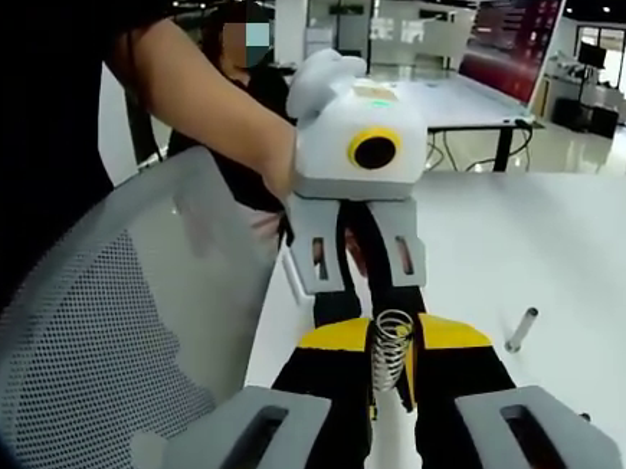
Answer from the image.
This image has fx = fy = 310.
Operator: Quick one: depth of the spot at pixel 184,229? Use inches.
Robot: 11.4 inches
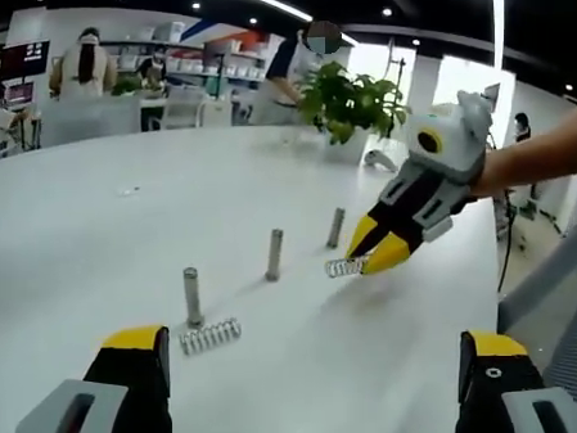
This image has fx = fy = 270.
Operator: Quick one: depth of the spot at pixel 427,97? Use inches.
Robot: 169.6 inches
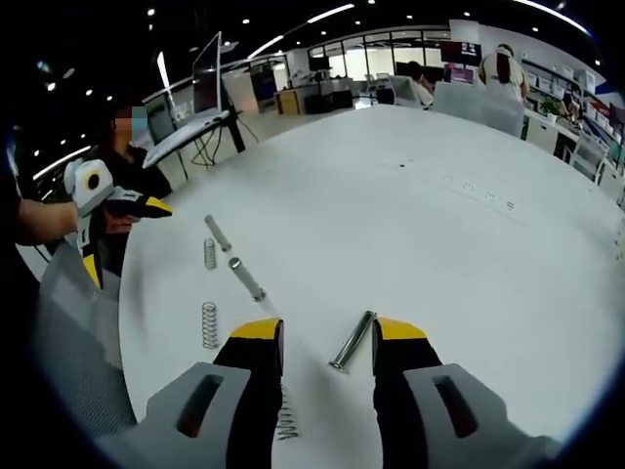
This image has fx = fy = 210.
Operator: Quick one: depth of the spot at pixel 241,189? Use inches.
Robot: 16.1 inches
